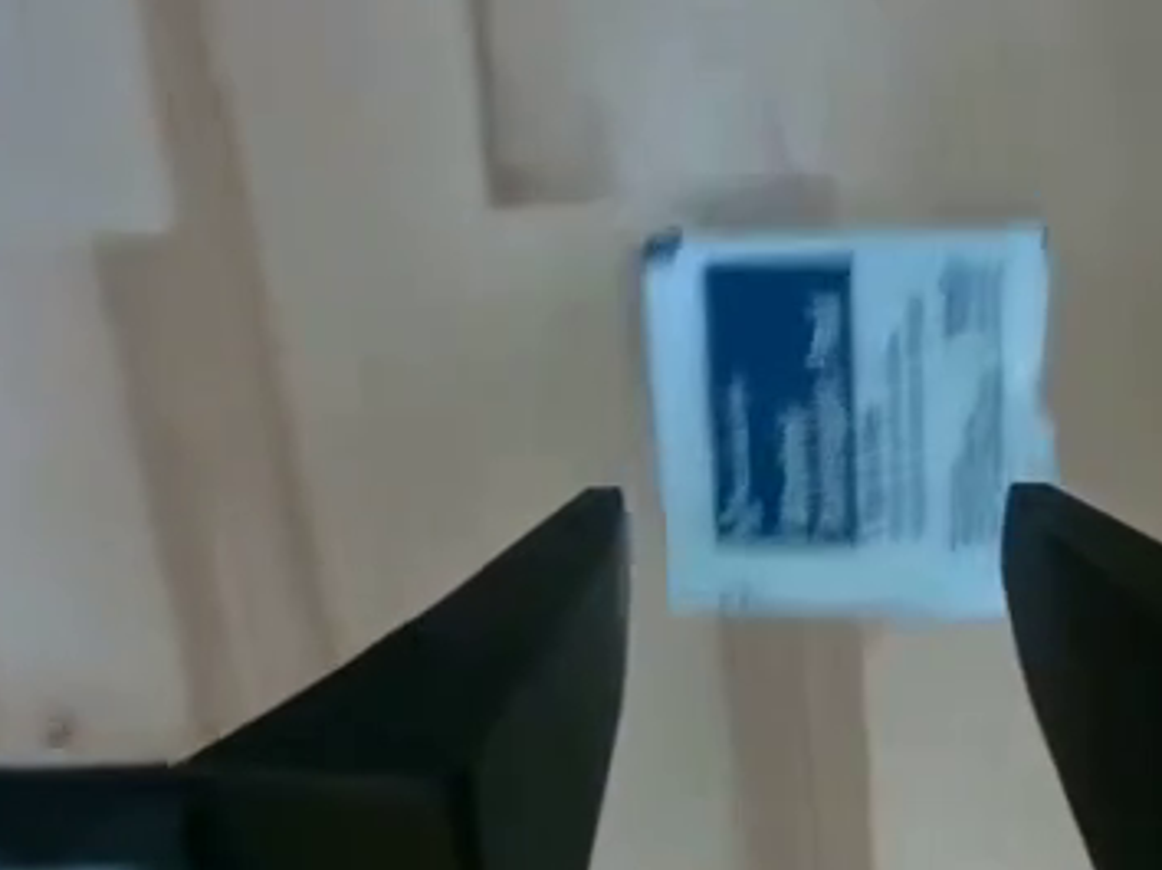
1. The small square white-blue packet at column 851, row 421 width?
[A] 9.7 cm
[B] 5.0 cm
[B] 5.0 cm
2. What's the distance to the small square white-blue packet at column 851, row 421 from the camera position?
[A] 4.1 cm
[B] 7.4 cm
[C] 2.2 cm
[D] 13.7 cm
[D] 13.7 cm
